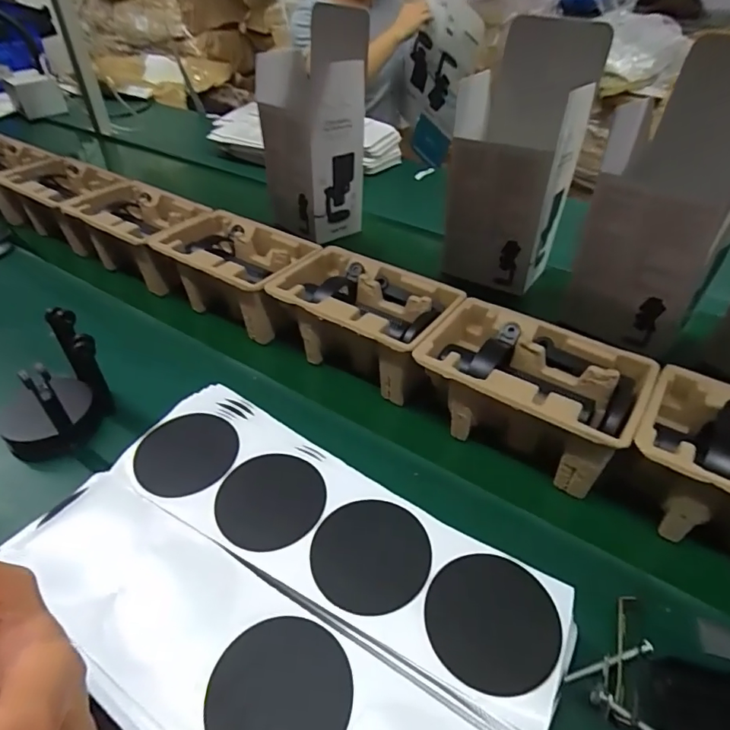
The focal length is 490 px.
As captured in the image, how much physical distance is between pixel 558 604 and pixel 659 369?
283 millimetres

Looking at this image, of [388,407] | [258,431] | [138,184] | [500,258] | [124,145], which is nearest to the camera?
[258,431]

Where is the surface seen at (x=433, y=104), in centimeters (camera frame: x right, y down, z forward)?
(21.1, -80.0, 151.1)

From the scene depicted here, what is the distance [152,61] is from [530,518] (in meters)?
2.52

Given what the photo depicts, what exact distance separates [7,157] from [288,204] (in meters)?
0.59

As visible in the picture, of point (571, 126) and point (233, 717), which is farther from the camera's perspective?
point (571, 126)

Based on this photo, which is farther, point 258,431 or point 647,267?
point 647,267

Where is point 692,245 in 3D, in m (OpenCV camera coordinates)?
(0.390, -0.142, 0.586)

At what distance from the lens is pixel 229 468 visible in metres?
0.46

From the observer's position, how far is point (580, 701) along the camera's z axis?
1.234 ft

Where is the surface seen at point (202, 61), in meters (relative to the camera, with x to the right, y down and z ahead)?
(-0.694, -1.296, 2.104)

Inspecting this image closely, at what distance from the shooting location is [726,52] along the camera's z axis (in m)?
0.58

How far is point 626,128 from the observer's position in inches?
23.21

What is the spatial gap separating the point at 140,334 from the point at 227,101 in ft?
5.29

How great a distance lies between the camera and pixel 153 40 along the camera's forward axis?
7.350 ft

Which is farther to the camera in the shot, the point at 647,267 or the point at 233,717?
the point at 647,267

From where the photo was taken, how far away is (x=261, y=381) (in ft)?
2.14

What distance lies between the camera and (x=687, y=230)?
586mm

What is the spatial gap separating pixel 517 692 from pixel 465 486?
217 millimetres

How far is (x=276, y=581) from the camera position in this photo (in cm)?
38.2

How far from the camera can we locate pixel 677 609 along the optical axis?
1.408ft

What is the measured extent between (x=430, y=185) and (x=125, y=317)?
75.3 centimetres

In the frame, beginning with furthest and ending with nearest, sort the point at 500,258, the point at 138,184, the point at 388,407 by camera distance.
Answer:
the point at 138,184 → the point at 500,258 → the point at 388,407
